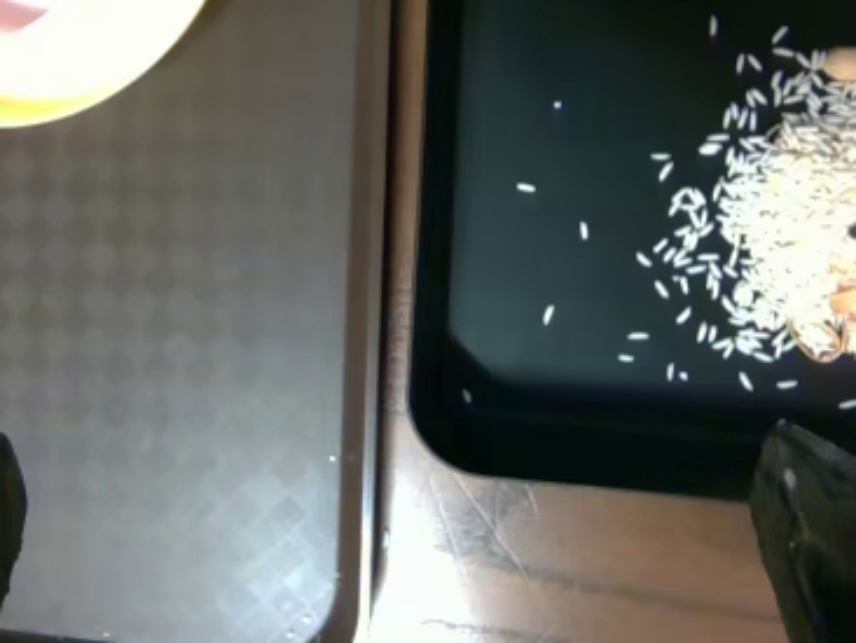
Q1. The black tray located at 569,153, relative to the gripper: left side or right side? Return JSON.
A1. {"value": "right"}

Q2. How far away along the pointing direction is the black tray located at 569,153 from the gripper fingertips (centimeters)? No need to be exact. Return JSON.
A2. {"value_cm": 19}

